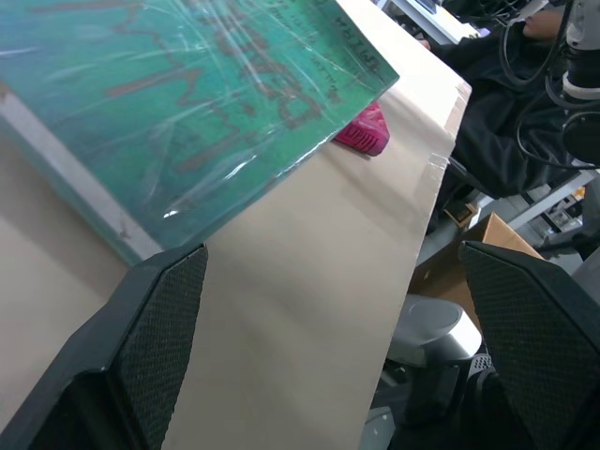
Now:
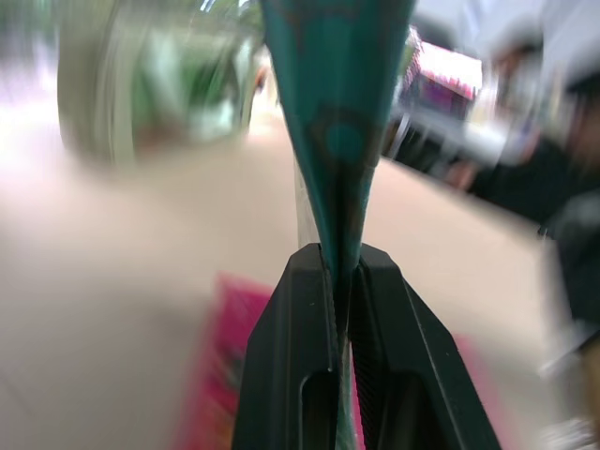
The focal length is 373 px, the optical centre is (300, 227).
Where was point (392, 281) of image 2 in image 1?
on the gripper
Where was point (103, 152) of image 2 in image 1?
out of view
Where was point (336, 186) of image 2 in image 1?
moved
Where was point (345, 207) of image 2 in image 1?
moved
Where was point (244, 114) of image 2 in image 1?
out of view
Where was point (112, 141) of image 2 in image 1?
out of view
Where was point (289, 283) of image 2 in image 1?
on the gripper
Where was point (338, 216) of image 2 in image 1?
moved
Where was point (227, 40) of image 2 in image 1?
out of view
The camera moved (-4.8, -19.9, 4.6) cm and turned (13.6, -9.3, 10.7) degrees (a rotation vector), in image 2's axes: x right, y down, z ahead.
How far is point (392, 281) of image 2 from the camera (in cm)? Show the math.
Same point in image 1: it moves with the camera, so can't triangulate
Depth ≈ 7.0 cm
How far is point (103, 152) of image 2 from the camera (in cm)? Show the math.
Same point in image 1: out of view, so can't triangulate
Depth ≈ 40.4 cm
